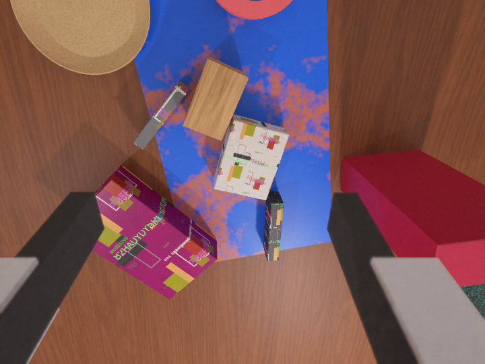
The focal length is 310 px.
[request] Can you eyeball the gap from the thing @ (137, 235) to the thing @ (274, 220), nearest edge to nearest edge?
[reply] 7.3 centimeters
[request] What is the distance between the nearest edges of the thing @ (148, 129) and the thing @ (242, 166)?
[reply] 6.1 centimeters
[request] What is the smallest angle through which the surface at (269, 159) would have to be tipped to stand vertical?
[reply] 90 deg
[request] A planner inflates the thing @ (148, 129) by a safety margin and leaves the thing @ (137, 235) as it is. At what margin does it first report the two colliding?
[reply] 4.9 centimeters
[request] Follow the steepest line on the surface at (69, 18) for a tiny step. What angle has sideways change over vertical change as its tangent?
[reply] 90 deg
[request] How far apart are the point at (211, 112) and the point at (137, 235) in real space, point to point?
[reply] 19.0 centimeters
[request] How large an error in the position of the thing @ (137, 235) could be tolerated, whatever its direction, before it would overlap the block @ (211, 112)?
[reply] 11.0 centimeters
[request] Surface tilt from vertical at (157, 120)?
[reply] 90 deg
